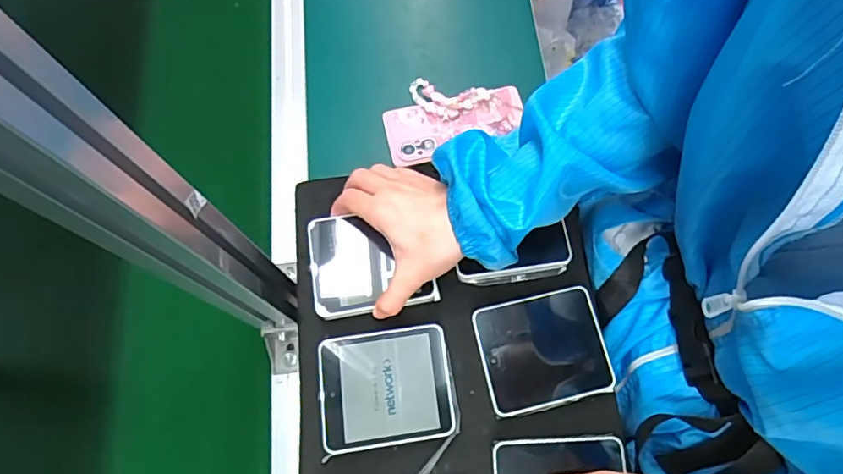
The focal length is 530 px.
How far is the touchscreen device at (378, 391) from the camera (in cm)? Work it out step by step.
Edges: (319, 398), (451, 379)
Real span ≈ 10.4 cm
Apparent span = √((451 − 319)² + (398 − 379)²) = 133 px
Depth = focal length × real span ÷ apparent span = 530 × 10.4 ÷ 133 = 41.4 cm
